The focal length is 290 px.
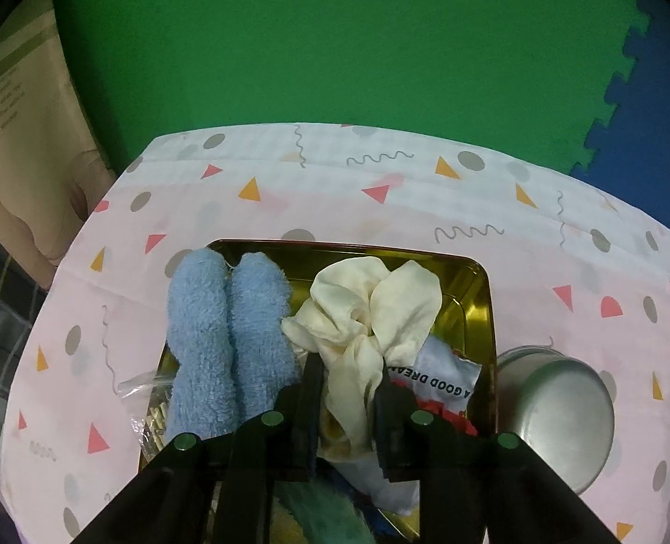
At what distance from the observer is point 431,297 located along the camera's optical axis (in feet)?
0.398

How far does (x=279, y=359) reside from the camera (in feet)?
0.355

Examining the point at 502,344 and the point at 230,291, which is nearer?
the point at 230,291

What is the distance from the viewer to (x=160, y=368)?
0.421ft

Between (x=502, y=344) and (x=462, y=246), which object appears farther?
(x=462, y=246)

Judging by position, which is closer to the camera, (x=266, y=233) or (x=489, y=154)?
(x=266, y=233)

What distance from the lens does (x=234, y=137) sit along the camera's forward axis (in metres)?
0.322

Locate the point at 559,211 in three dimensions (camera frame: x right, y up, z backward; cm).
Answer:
(23.2, 6.7, -22.8)

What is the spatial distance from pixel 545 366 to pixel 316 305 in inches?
5.31

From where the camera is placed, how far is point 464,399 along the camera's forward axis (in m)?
0.111

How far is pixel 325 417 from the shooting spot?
9.5cm

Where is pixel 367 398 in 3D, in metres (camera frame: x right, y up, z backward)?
(0.011, -0.045, -0.096)

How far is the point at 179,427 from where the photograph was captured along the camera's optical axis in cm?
8.5

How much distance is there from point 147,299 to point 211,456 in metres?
0.189

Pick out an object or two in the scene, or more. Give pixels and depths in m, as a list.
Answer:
- gold rectangular metal tin (477,299): 0.149 m
- pale blue fluffy socks (232,337): 0.108 m
- cream satin scrunchie (371,304): 0.121 m

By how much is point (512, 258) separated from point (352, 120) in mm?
234

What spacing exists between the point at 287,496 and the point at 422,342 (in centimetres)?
8.5

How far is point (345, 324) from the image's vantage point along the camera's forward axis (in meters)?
0.110
